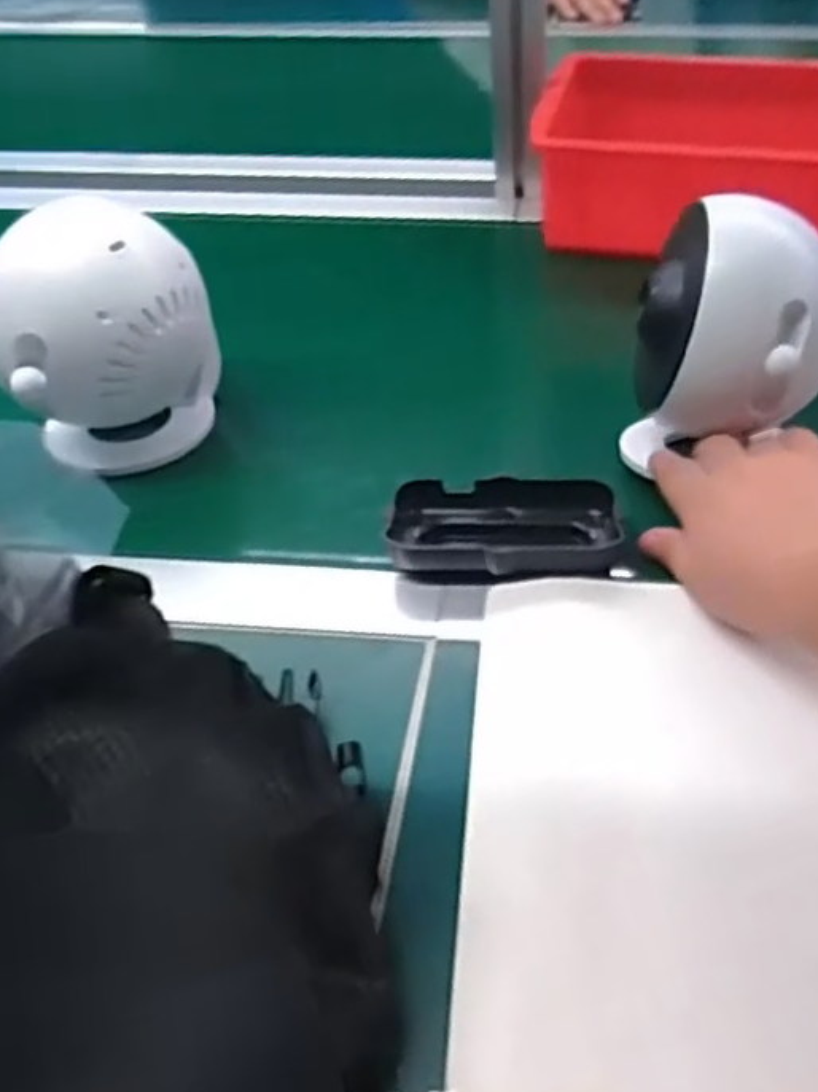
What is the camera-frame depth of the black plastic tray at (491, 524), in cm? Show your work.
Edge pixels: (385, 536), (623, 527)
True size across the view ~ 11.5 cm
Size in pixels = sqrt((623 - 385)**2 + (536 - 527)**2) = 238 px
Focal length ~ 960 px
Depth = focal length * true size / size in pixels = 960 * 11.5 / 238 = 46.4 cm
